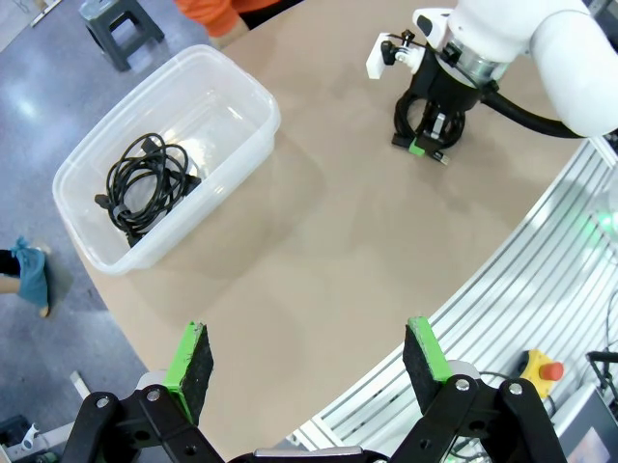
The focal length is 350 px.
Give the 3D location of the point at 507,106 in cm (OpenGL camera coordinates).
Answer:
(24.0, 15.8, -35.0)

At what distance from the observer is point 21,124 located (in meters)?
1.67

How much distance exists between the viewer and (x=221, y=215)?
530 mm

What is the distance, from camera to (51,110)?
1.66 meters

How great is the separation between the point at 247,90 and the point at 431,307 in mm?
412

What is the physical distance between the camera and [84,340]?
1385 millimetres

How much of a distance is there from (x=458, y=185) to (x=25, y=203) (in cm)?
214.4

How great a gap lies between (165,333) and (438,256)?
43.5cm

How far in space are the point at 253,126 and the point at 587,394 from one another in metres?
0.85

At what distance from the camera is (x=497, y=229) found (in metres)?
0.51

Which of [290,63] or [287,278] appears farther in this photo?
[290,63]

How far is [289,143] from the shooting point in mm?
548

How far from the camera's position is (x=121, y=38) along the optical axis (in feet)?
5.54

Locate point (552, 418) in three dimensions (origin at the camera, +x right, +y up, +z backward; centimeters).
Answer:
(53.3, -38.9, -55.0)

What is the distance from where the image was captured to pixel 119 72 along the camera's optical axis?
1.67m

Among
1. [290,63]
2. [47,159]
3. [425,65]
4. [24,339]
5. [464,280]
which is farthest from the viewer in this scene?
[47,159]

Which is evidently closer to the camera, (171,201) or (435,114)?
(435,114)

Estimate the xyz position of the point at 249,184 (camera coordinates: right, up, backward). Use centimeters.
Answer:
(-8.9, 8.4, -53.8)

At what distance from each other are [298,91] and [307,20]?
0.18 metres

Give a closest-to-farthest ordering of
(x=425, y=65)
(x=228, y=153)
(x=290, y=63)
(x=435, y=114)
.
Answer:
1. (x=425, y=65)
2. (x=435, y=114)
3. (x=228, y=153)
4. (x=290, y=63)

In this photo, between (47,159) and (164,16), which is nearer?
(47,159)

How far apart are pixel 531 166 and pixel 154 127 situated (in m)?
0.66

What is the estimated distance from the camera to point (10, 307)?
143.4 centimetres
